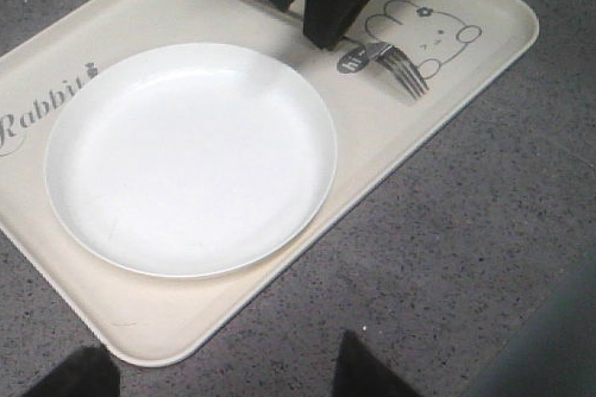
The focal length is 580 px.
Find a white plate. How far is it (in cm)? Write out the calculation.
Location: (190, 159)
Edge pixels: (45, 159), (334, 159)
Size in the image = 334 - 45 = 289 px
Actual size ≈ 18.3 cm
Distance = focal length × actual size / size in the image = 580 × 18.3 / 289 = 36.7 cm
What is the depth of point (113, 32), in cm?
45.2
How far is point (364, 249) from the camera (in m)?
0.348
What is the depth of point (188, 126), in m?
0.397
